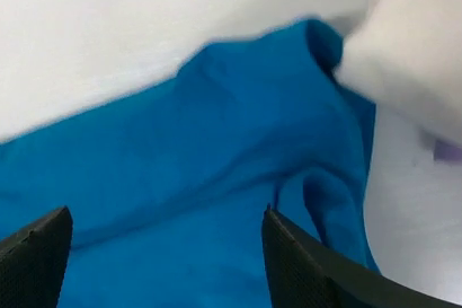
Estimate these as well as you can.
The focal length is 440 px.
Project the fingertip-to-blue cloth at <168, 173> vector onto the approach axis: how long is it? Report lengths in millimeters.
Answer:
79 mm.
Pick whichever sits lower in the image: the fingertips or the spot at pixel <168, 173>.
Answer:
The fingertips.
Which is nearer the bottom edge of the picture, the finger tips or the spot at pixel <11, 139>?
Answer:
The finger tips.
